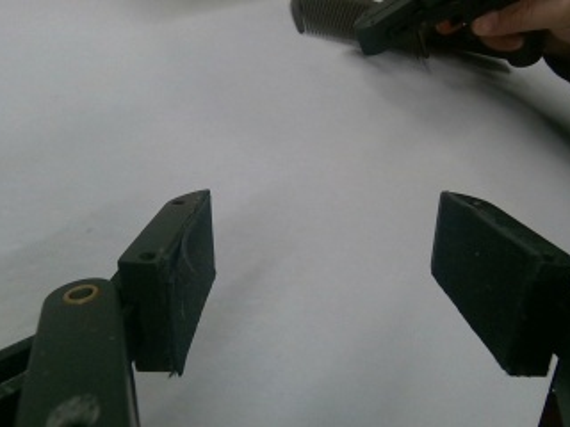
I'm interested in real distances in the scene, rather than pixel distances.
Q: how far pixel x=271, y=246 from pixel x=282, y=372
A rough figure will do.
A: roughly 5 centimeters
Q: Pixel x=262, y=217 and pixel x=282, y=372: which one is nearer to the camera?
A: Pixel x=282, y=372, it seems.
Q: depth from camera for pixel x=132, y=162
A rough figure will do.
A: Roughly 16 centimeters from the viewpoint.
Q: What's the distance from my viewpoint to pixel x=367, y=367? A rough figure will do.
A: Looks like 16 centimeters.
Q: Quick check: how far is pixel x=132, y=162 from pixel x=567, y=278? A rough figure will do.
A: The distance is about 15 centimeters.
